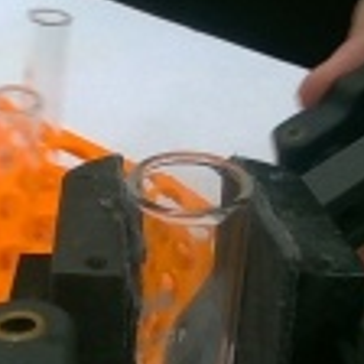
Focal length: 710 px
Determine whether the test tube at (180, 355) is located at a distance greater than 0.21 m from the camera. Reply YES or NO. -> NO
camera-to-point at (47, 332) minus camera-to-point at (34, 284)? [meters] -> -0.021
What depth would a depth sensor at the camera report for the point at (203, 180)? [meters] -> 0.099
